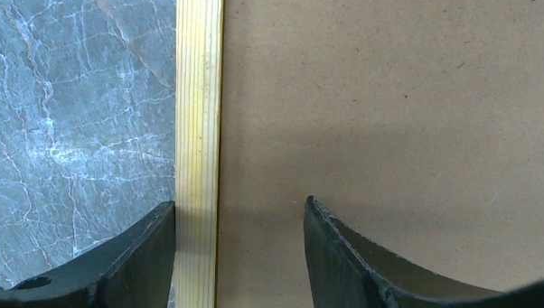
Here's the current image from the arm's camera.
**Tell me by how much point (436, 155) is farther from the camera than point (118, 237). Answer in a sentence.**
My estimate is 53 mm.

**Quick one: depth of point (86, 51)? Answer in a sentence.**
I'd estimate 144 mm.

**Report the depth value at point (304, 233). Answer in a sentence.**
It's 149 mm away.

